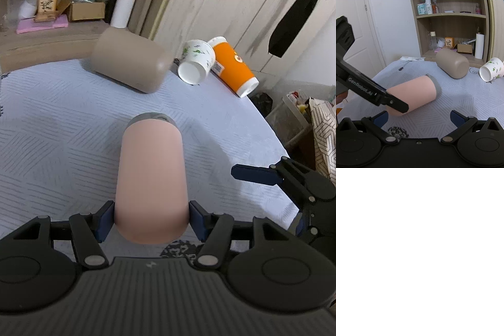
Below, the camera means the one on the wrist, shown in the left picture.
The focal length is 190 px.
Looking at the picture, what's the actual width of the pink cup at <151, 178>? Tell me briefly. Around 0.054 meters across.
